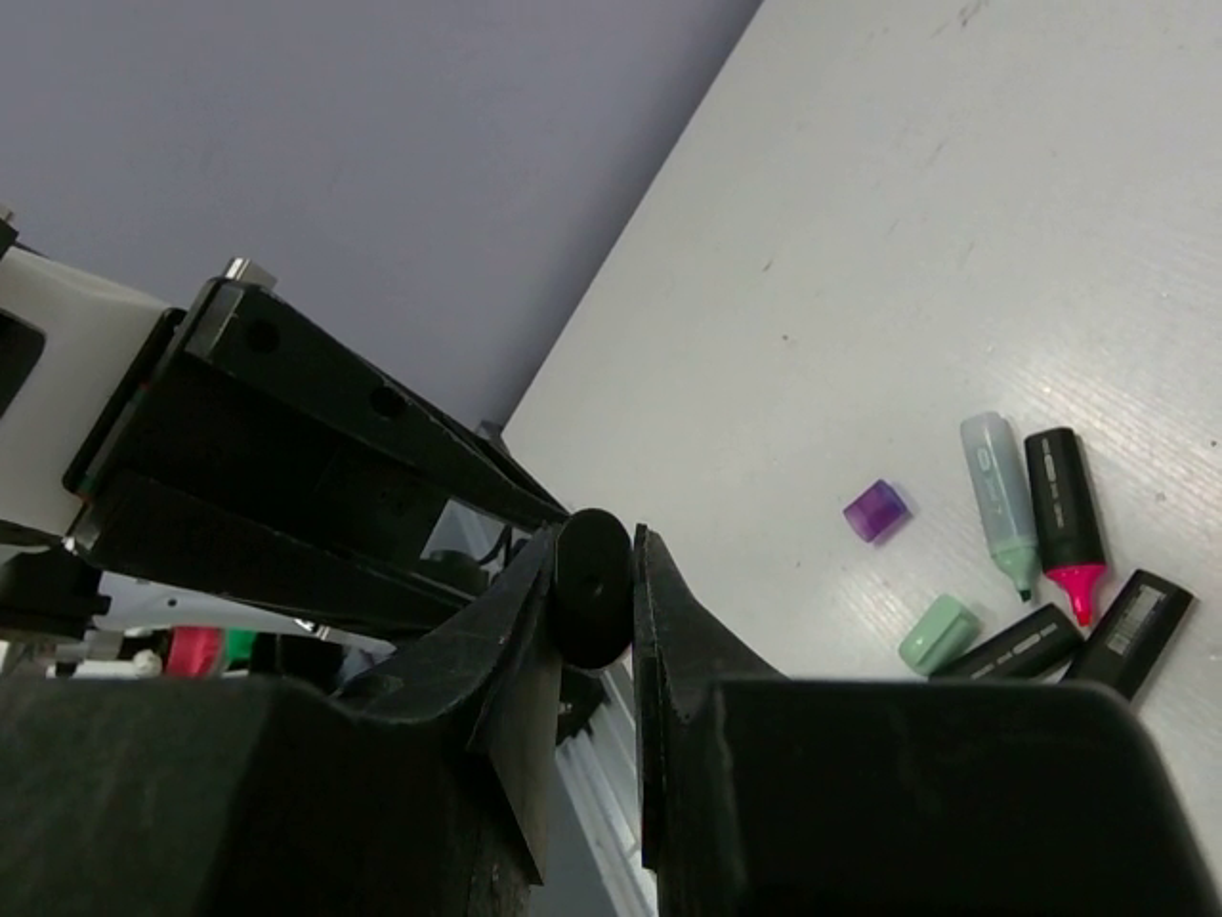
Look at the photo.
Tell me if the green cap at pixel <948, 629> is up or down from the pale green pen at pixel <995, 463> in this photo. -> down
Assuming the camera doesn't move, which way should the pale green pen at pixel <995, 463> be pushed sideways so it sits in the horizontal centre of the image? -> left
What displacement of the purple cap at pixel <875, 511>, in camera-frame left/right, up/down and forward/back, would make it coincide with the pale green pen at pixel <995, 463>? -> right by 0.049 m, up by 0.029 m, back by 0.047 m
